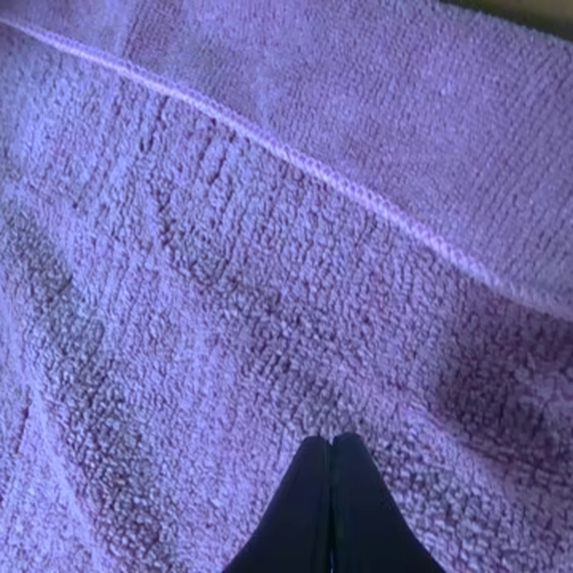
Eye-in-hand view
- Estimate how much forward motion is left before the fingertips draw level with the purple cloth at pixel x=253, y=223. [cm]
= 7.2
- Is the closest approach of the TCP's axis to the purple cloth within 1 centimetre?
= no
